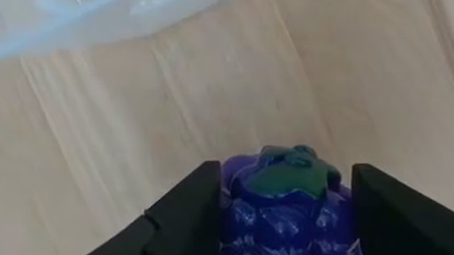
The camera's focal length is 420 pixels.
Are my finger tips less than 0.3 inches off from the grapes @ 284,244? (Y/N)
N.
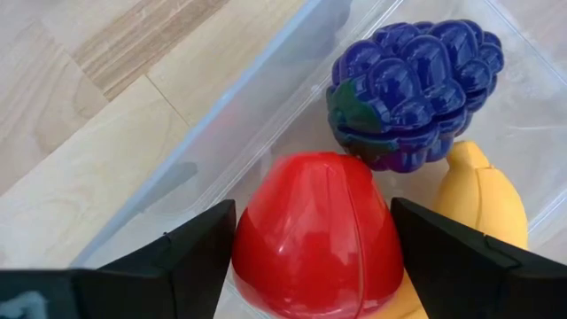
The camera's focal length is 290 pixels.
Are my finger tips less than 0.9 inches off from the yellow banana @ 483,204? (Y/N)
N.
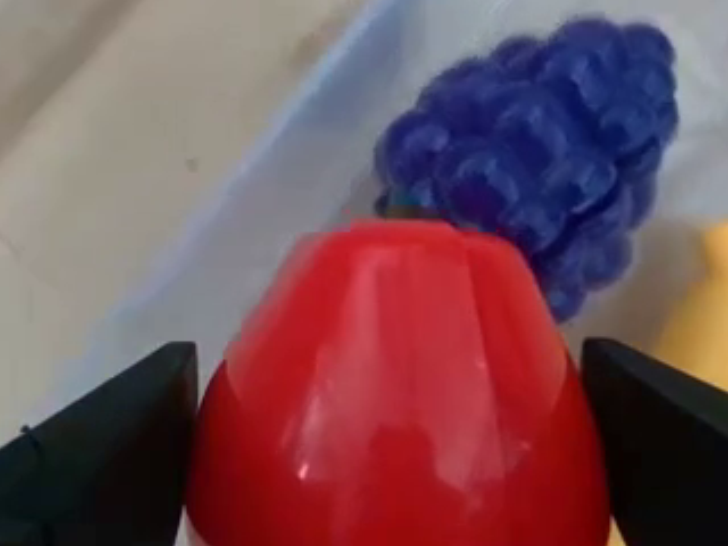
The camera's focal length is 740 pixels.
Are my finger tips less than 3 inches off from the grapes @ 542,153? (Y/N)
Y.
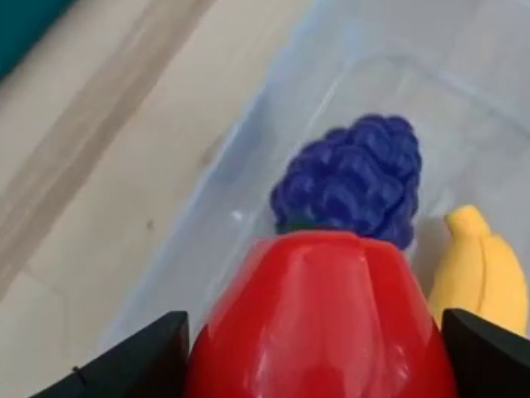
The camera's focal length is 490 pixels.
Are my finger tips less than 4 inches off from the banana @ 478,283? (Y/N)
Y.
